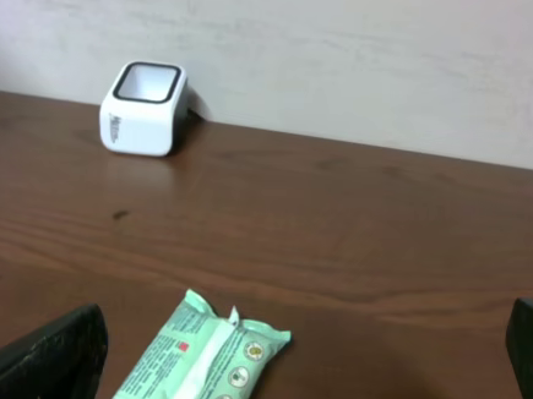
Input: How far above or below the gripper's pointing line does the pale green wipes packet located at <210, 351> sit in the in-hand camera (cm)?
Output: 11.5 centimetres down
Input: Does the end effector need a leftward or rightward shift to align with the pale green wipes packet located at <210, 351>?
Output: left
Input: How far in front of the end effector tip, along its axis, is the pale green wipes packet located at <210, 351> (cm)?
Output: about 10.4 centimetres
